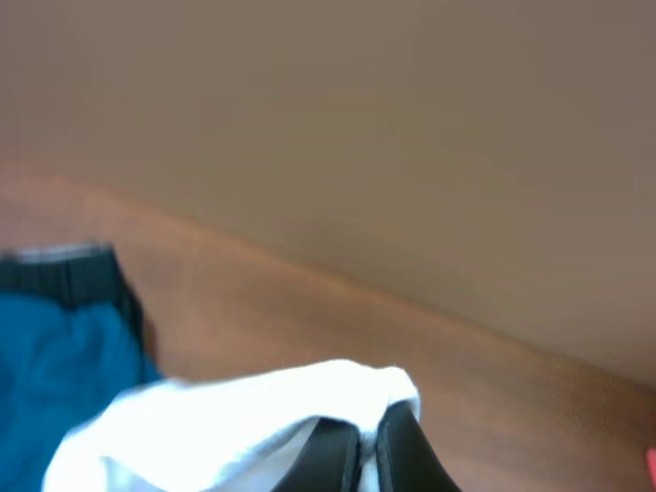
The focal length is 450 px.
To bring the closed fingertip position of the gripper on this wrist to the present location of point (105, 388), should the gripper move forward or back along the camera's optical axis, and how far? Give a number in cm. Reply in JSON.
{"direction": "forward", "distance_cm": 31.8}

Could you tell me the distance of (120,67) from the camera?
0.51 metres

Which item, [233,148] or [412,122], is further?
[233,148]

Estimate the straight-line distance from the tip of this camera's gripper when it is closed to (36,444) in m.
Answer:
0.38

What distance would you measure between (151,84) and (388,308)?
460 millimetres

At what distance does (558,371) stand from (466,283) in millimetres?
282

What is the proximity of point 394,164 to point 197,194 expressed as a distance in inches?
10.96

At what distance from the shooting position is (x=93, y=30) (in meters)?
0.48

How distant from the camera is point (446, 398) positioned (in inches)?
25.89

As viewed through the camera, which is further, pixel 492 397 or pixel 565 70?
pixel 492 397

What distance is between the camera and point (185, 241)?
2.158 ft

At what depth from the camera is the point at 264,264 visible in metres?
0.69

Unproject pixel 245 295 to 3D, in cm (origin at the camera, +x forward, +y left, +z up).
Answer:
(64.0, 11.4, -7.0)

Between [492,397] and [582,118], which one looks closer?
[582,118]

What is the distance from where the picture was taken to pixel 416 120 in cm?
49.4

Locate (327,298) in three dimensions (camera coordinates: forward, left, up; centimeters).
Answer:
(68.9, -0.1, -8.1)

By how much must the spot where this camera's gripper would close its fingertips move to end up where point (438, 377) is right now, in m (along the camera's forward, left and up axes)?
(0.580, -0.163, -0.171)

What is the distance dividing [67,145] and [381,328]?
0.50m

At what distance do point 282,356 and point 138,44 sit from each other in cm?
40.3

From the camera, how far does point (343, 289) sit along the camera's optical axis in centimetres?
71.1

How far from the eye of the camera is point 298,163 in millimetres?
567

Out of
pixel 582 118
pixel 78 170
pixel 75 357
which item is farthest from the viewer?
pixel 78 170

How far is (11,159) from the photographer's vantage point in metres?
0.64

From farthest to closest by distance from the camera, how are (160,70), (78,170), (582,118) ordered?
1. (78,170)
2. (160,70)
3. (582,118)

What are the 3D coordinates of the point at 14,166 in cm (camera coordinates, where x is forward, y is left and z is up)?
(63.0, 41.5, 10.6)

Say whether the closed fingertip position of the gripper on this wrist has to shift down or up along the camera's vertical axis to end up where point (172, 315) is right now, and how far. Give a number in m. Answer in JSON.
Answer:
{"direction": "down", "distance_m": 0.054}

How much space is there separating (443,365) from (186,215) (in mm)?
456
